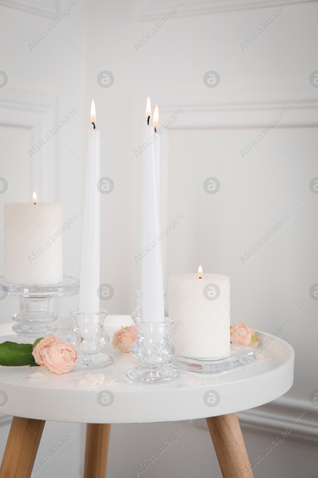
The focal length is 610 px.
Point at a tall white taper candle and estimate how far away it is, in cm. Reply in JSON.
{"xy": [151, 230], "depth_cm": 65.2}
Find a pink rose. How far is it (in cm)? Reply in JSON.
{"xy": [60, 357], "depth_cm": 72.0}
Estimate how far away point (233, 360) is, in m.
0.742
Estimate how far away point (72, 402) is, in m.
0.656
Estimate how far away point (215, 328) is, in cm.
72.9
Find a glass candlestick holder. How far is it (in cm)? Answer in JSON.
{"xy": [153, 353], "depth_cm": 69.9}
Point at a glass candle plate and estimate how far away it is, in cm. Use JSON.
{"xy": [215, 362], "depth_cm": 73.1}
